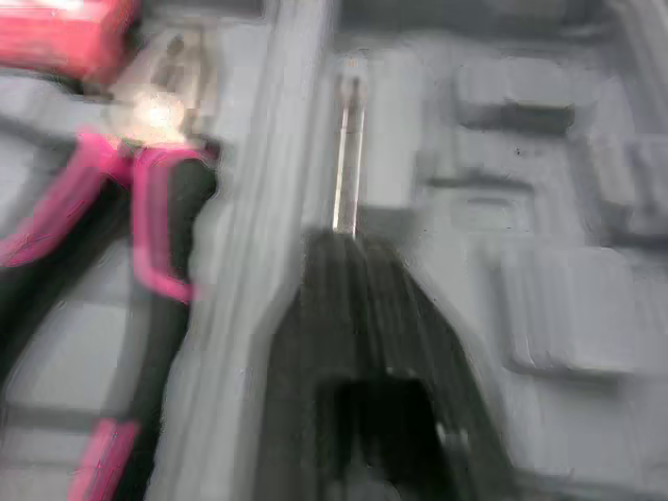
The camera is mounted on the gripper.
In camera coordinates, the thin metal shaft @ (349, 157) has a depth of 11.6 cm.
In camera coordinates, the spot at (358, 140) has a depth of 11.7 cm.
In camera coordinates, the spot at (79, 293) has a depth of 10.7 cm.
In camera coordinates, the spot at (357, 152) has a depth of 11.5 cm.
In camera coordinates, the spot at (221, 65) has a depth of 12.8 cm.
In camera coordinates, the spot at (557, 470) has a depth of 9.2 cm.
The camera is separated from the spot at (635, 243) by 11.6 cm.
